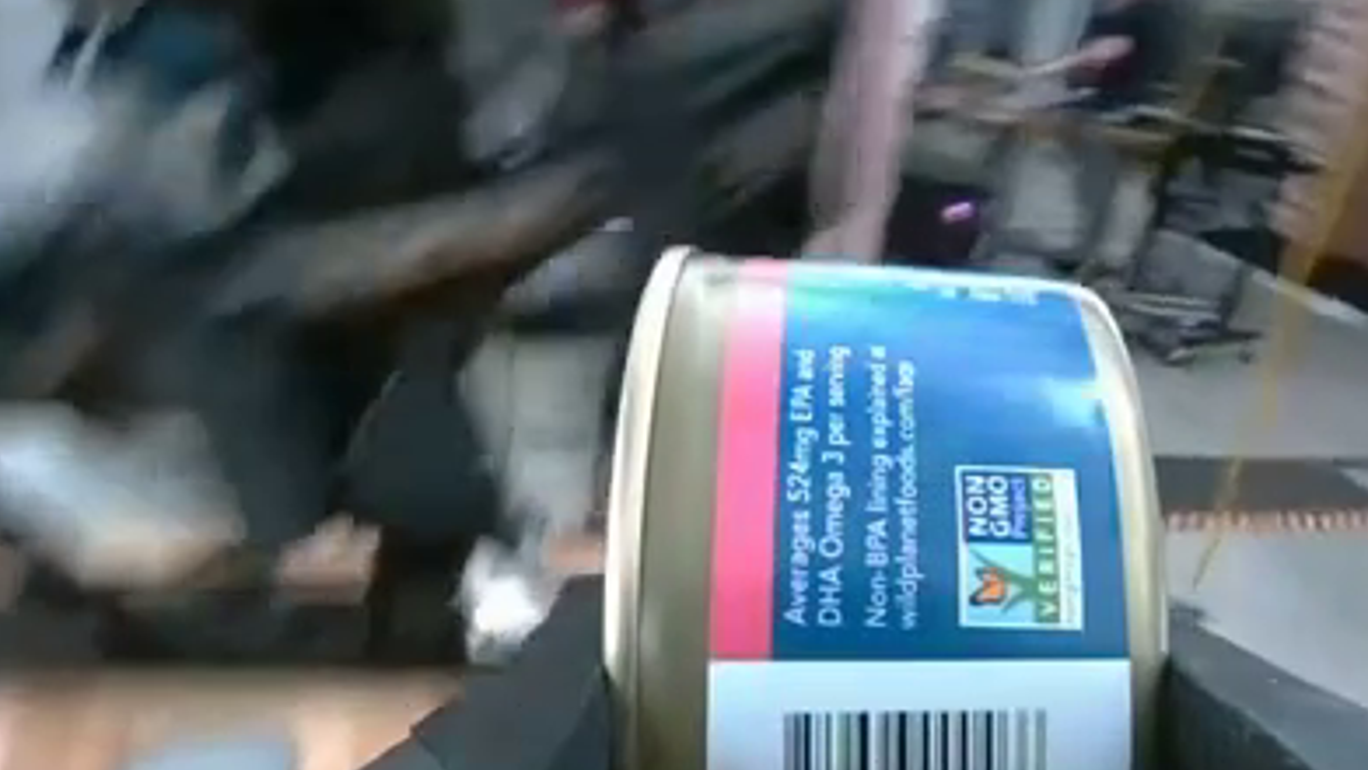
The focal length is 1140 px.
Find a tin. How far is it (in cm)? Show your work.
Location: (890, 540)
Edges: (607, 649), (1163, 649)
Span in pixels = 1163 - 607 = 556 px
Actual span ≈ 4.4 cm
Depth = focal length × actual span / span in pixels = 1140 × 4.4 / 556 = 9.0 cm
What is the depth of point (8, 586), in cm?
64.4
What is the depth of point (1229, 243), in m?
5.152
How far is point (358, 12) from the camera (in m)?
0.215
